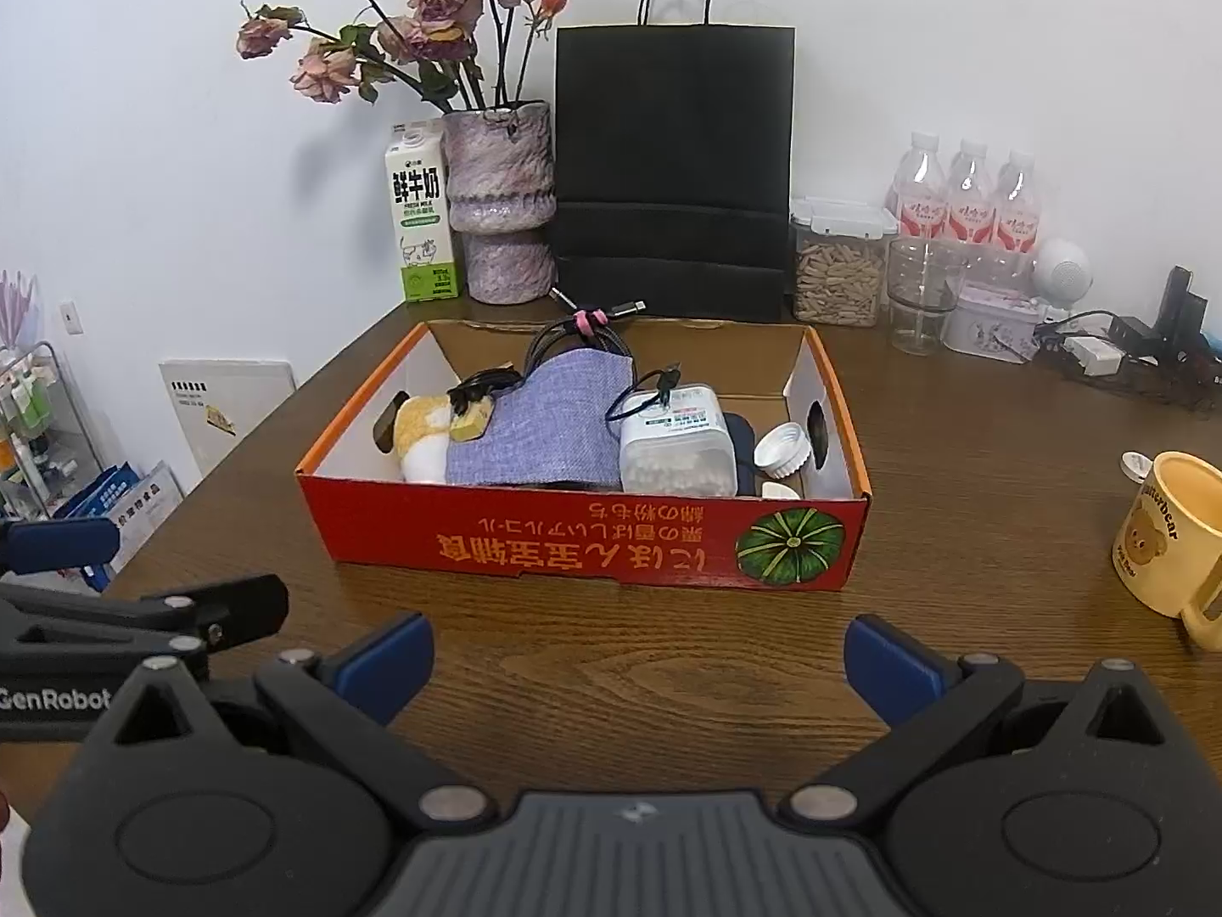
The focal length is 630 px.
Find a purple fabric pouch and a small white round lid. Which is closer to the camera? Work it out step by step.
Purple fabric pouch: at (547, 432), depth ≈ 37.9 cm
Small white round lid: at (783, 447), depth ≈ 43.2 cm
Compare the depths: 37.9 < 43.2
Answer: purple fabric pouch
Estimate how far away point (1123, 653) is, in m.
0.294
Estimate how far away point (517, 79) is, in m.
0.661
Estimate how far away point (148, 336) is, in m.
1.042
